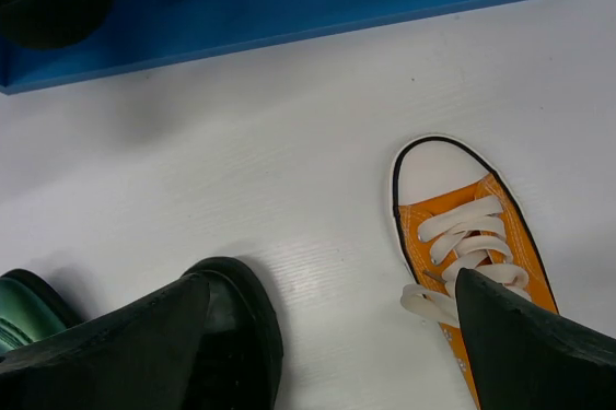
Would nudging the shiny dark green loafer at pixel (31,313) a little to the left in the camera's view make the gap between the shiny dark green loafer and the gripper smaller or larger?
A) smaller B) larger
B)
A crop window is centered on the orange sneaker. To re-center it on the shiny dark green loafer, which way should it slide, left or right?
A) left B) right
A)
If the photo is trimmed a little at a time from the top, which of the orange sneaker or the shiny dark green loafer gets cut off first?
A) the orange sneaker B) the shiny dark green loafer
A)
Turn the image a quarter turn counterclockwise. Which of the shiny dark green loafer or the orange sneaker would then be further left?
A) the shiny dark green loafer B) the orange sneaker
B)
